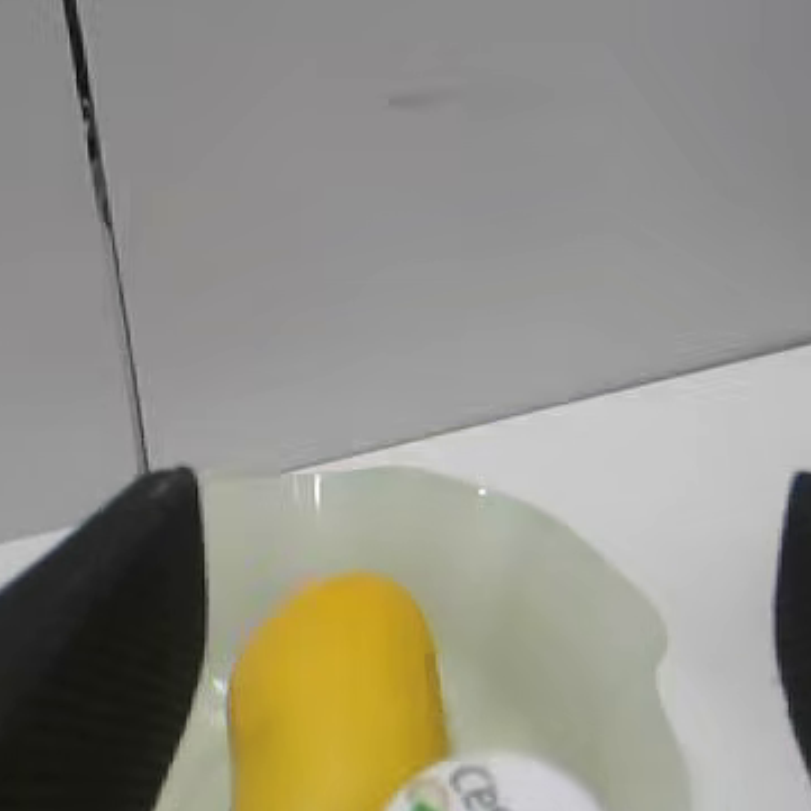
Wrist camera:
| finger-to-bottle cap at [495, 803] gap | 4.1 cm |
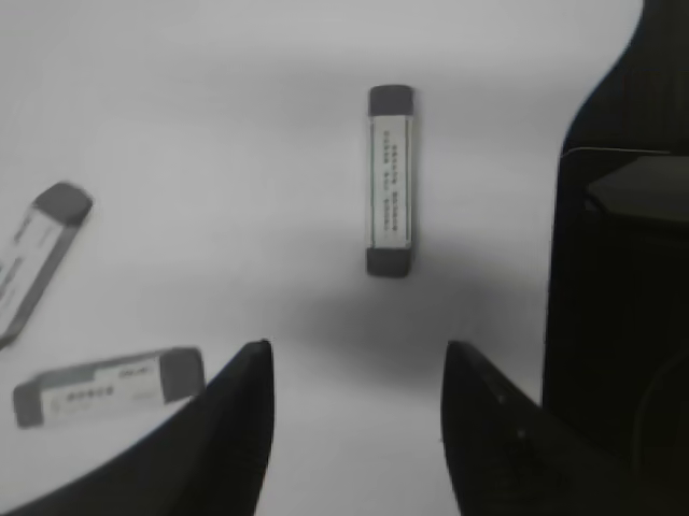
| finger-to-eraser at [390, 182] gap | 8.2 cm |
